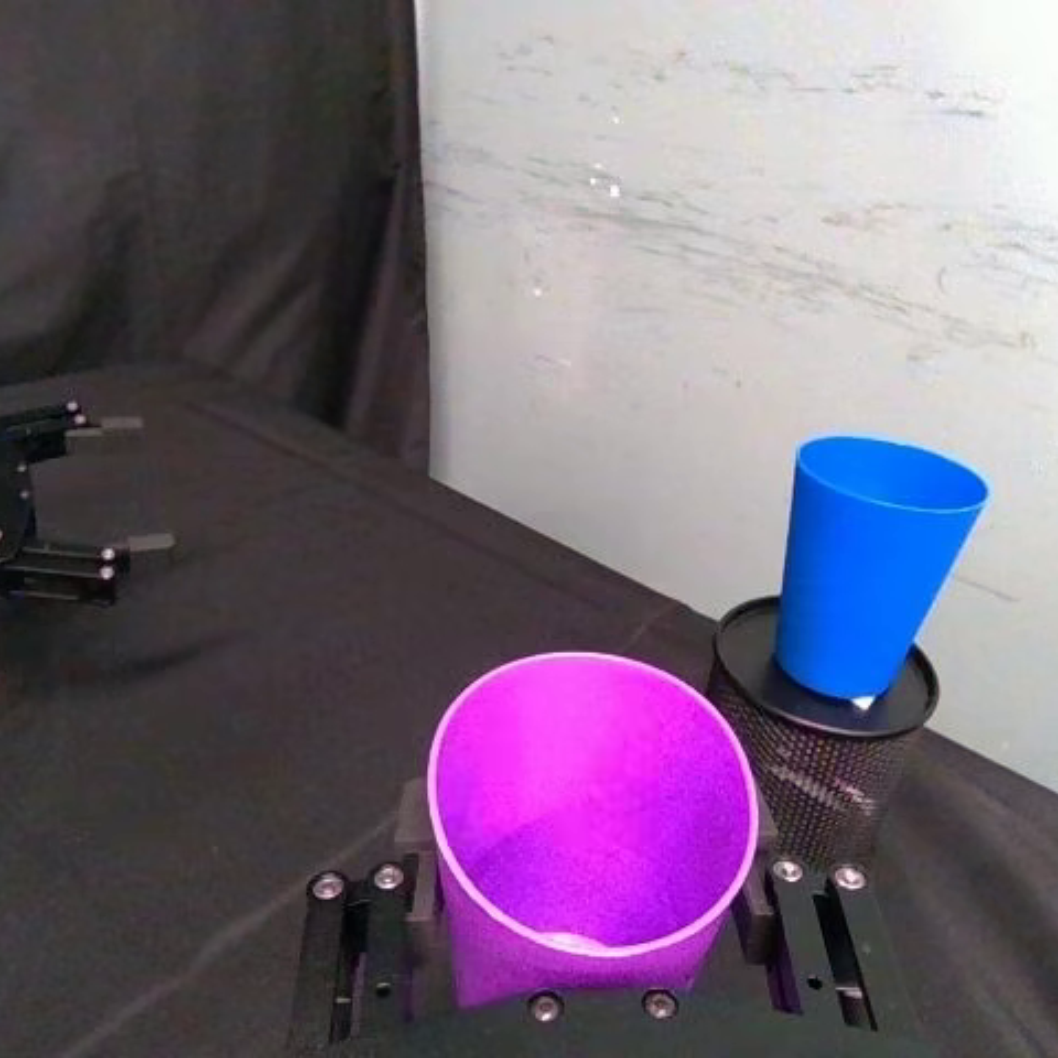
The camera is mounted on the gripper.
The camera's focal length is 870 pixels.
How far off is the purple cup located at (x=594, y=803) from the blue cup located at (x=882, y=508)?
The distance is about 5.9 in.
